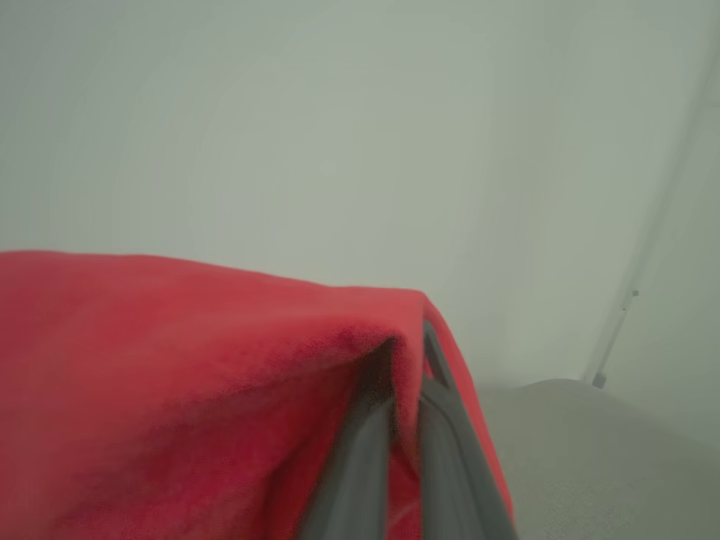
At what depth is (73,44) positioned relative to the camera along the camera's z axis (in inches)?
13.01

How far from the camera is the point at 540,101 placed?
1.894 ft

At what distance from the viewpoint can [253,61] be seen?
403 millimetres

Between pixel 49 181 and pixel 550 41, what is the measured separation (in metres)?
0.654

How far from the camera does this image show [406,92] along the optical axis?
1.624 feet

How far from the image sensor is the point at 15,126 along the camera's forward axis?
1.077 feet

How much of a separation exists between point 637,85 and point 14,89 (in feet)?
2.889

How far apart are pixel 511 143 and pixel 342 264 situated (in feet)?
1.102

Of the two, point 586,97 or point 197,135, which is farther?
point 586,97

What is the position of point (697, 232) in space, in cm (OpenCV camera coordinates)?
(72.7, -8.6, 71.8)

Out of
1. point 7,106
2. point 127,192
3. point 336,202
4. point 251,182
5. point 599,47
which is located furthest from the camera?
point 599,47

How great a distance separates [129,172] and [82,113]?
58 mm

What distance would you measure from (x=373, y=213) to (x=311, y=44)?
0.212m

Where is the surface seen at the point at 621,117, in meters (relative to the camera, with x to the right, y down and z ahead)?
(0.493, -0.292, 0.662)

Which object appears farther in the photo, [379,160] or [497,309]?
[497,309]

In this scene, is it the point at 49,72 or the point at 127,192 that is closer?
the point at 49,72

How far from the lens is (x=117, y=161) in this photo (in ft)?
1.228

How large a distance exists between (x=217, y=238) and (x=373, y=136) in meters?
0.234

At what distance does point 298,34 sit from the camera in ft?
1.362

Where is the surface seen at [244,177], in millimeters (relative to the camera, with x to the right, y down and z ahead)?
(-129, -104, 439)

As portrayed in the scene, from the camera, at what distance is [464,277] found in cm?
64.9

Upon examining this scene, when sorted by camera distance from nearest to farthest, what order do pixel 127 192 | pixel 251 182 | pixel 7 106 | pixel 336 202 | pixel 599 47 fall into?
pixel 7 106 → pixel 127 192 → pixel 251 182 → pixel 336 202 → pixel 599 47

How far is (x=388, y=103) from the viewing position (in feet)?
1.609
